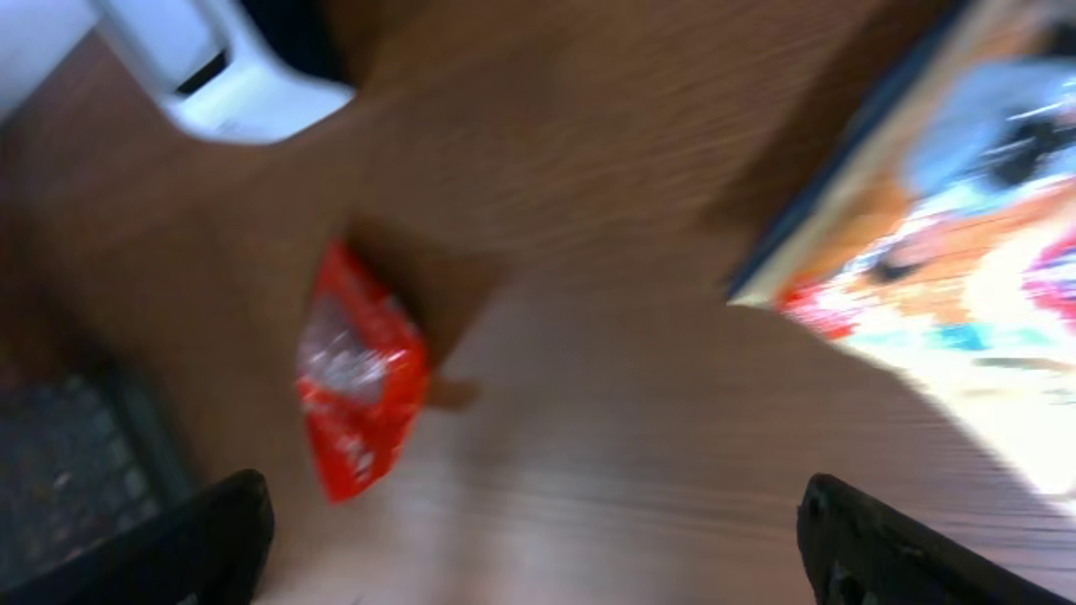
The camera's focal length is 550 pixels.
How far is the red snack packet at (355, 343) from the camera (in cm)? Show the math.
Physical span ~ 15.7 cm
Endpoints: (333, 242), (384, 474)
Apparent span = sqrt((384 - 333)**2 + (474 - 242)**2) = 238 px
Depth = focal length * physical span / apparent span = 550 * 15.7 / 238 = 36.3 cm
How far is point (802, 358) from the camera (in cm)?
24.0
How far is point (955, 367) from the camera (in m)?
0.181
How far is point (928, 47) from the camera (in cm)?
16.5
